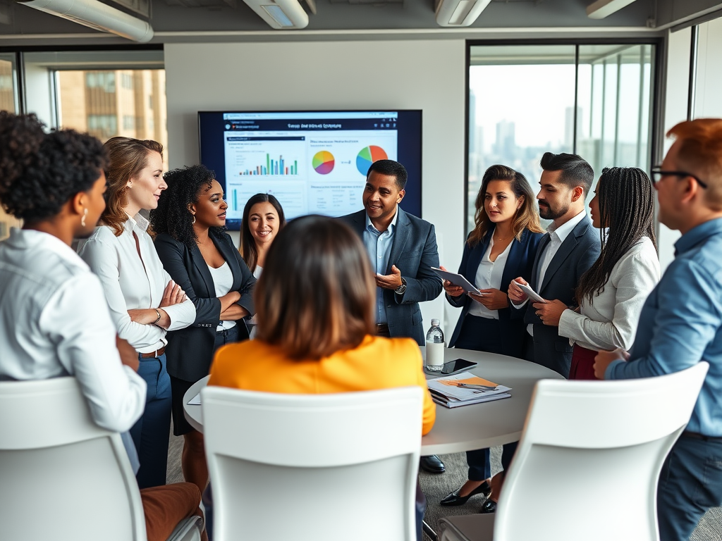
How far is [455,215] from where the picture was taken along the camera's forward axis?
5504 millimetres

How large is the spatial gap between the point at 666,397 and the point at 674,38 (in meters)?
4.95

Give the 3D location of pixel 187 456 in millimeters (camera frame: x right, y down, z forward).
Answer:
(-800, 858, 2764)

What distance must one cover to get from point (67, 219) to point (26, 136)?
21 cm

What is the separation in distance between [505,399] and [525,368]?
0.43 metres

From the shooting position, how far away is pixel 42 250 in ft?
4.43

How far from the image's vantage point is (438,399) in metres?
1.93

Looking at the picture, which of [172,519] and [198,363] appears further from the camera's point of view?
[198,363]

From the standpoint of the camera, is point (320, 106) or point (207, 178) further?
point (320, 106)

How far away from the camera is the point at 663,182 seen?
5.17 feet

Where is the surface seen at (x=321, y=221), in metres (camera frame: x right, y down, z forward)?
(-0.09, -0.11, 1.32)

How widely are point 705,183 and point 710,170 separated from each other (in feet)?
0.11

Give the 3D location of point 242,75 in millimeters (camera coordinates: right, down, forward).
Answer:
(-1067, -1767, 5402)

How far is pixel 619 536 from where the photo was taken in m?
1.49

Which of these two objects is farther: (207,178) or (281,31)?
(281,31)

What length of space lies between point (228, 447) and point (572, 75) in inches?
208

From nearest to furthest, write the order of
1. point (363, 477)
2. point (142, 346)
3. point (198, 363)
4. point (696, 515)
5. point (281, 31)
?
point (363, 477)
point (696, 515)
point (142, 346)
point (198, 363)
point (281, 31)

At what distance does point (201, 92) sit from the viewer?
5.43m

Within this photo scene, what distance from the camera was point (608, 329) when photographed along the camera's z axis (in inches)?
88.9

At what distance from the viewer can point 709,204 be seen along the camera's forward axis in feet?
5.00

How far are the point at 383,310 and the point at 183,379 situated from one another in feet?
3.68

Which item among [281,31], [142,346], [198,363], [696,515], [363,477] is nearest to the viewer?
[363,477]

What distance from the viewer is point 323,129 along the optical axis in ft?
17.6
